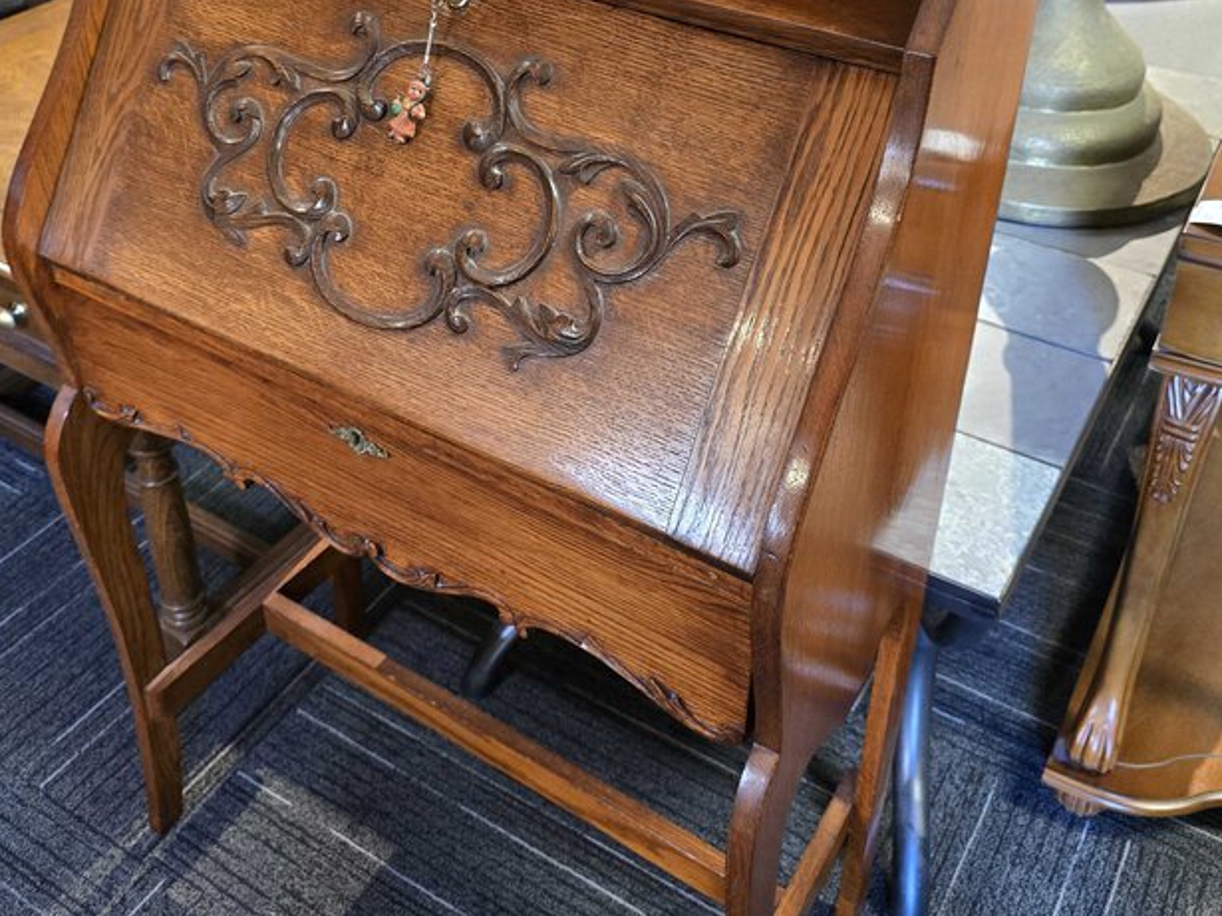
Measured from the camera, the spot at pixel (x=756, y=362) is 1.36 metres away.
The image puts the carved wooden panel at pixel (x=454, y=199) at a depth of 1.52 metres.
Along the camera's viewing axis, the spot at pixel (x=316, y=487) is 1.67 metres out.
